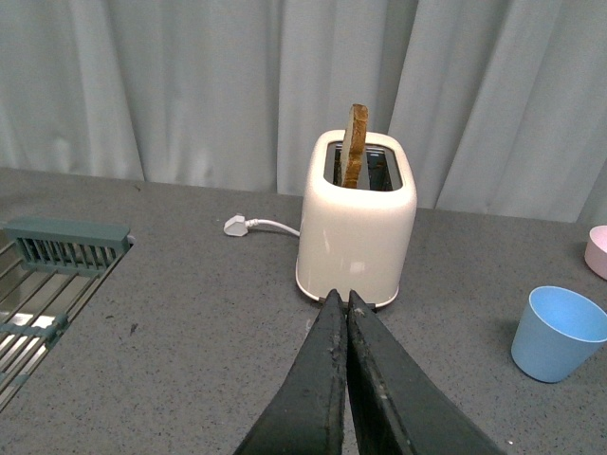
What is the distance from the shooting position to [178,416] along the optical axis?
361 mm

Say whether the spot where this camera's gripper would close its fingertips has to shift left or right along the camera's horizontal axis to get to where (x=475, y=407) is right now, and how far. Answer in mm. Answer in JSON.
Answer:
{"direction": "right", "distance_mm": 169}

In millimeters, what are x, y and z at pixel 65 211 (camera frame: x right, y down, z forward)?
(-418, -38, 662)

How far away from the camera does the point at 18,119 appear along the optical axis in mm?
721

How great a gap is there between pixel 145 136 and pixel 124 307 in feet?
1.259

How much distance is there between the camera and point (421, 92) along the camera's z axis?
0.601m

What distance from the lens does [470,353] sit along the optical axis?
44.3 cm

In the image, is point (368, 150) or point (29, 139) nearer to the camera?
point (368, 150)

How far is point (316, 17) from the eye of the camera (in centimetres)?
56.9

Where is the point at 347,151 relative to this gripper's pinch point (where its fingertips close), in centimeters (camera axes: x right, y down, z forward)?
(4.1, -11.3, 32.2)

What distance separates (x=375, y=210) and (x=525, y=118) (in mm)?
401

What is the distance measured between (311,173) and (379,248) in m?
0.117

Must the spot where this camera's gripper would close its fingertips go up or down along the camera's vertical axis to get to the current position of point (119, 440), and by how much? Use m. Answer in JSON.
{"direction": "down", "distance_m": 0.166}

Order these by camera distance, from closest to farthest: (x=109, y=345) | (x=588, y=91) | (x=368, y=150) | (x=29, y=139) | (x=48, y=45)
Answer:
(x=109, y=345) → (x=368, y=150) → (x=588, y=91) → (x=48, y=45) → (x=29, y=139)

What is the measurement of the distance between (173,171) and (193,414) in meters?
0.524

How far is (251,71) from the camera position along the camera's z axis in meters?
0.625

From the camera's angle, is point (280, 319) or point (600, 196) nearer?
point (280, 319)

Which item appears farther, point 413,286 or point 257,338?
point 413,286

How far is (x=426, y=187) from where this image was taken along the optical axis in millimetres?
709

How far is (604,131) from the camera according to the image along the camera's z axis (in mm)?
616

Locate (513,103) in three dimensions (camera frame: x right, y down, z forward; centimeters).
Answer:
(33.2, -20.4, 59.1)

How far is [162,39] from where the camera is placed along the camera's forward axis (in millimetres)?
620

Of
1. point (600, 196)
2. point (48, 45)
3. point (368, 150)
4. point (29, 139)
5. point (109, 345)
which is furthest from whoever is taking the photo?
point (29, 139)

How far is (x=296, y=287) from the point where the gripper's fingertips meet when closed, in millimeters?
425

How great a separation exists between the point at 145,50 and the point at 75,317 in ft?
1.458

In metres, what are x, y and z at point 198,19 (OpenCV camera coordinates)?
(-0.166, -0.341, 0.598)

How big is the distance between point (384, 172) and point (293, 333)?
0.243m
